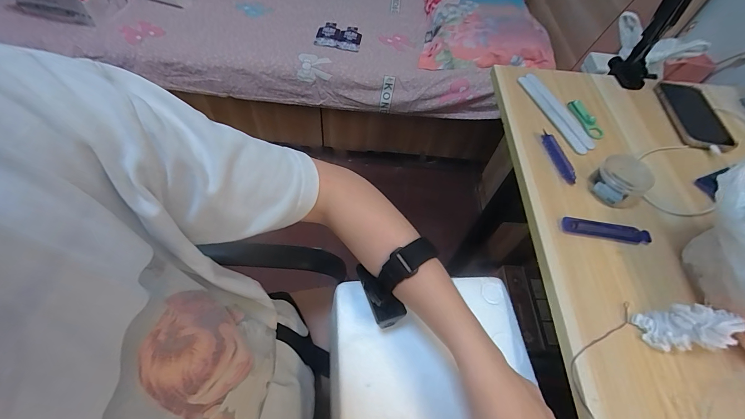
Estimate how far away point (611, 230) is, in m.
0.384
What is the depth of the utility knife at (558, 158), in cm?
44.6
